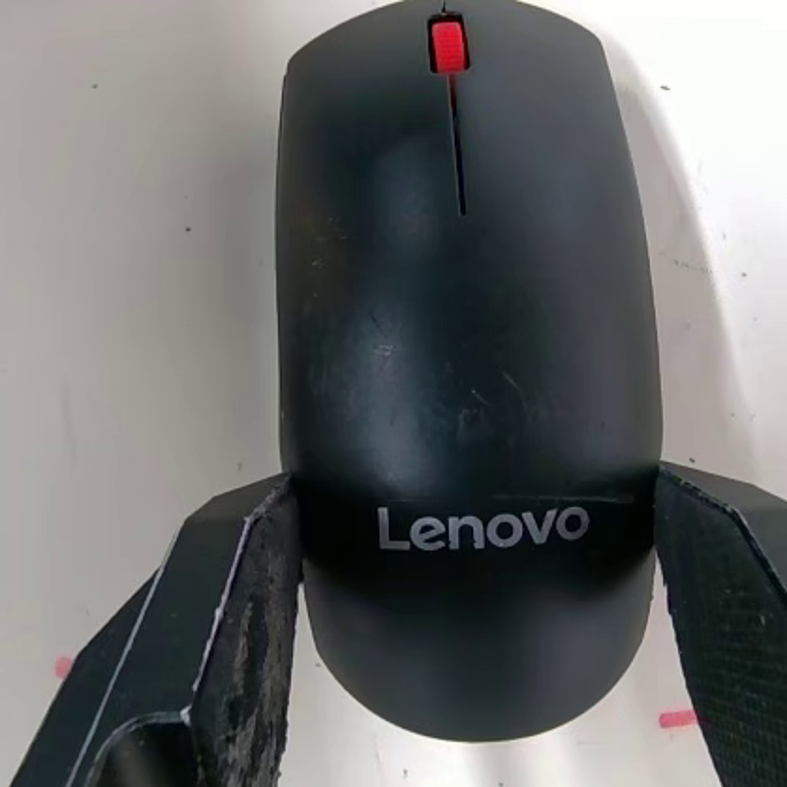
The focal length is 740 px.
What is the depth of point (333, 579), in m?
0.096
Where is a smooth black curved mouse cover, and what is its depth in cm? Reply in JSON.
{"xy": [470, 384], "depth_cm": 9.2}
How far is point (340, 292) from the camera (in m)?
0.101
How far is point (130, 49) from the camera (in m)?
0.148
